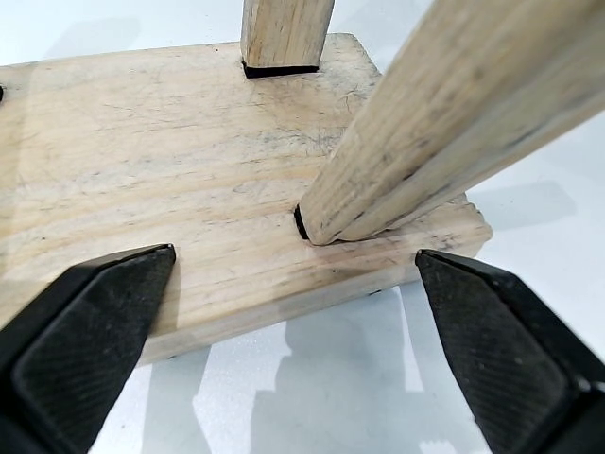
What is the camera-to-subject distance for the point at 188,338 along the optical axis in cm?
9.3

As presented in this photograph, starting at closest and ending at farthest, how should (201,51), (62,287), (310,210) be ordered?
(62,287)
(310,210)
(201,51)

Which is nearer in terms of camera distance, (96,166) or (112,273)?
(112,273)

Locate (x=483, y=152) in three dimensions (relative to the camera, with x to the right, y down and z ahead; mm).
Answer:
(36, -18, 57)

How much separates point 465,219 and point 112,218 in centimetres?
12.9

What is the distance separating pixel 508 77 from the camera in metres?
0.04

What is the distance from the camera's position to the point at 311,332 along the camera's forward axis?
4.52 inches

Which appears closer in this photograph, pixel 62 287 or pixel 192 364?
pixel 62 287

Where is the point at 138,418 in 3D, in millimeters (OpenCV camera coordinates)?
(-56, 60, 97)

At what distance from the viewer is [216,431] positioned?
0.10 m

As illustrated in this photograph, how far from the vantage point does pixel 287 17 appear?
5.30 inches

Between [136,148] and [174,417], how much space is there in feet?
0.33

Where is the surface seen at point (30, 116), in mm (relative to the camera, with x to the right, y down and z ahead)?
(-112, -51, 116)

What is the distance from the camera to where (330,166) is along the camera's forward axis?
0.262ft

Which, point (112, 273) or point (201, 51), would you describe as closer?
point (112, 273)

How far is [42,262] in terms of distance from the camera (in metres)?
0.09

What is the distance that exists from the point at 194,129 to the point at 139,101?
0.094ft

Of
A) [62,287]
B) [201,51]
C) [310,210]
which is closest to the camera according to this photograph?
[62,287]

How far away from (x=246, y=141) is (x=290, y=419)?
10.8 centimetres

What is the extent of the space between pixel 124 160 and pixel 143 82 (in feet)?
0.14

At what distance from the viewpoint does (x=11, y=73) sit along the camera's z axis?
12.7 centimetres

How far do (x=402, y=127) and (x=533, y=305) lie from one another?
45 millimetres

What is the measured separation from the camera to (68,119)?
0.12 m
